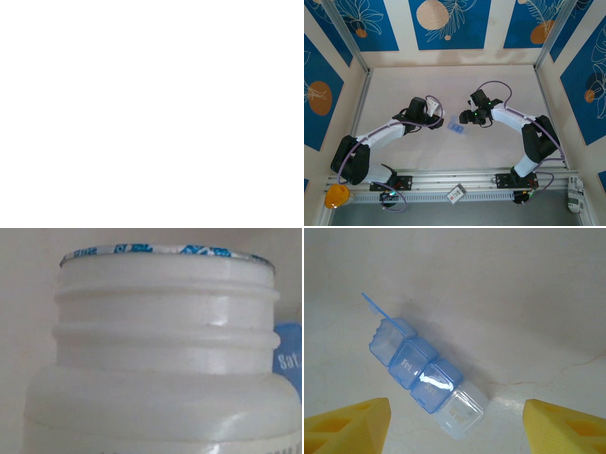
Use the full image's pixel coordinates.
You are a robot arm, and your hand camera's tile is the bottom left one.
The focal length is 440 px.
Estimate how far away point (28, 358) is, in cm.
19.6
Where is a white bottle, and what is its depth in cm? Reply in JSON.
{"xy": [161, 424], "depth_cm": 5.5}
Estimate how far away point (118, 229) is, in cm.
22.9
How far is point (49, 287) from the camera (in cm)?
20.9
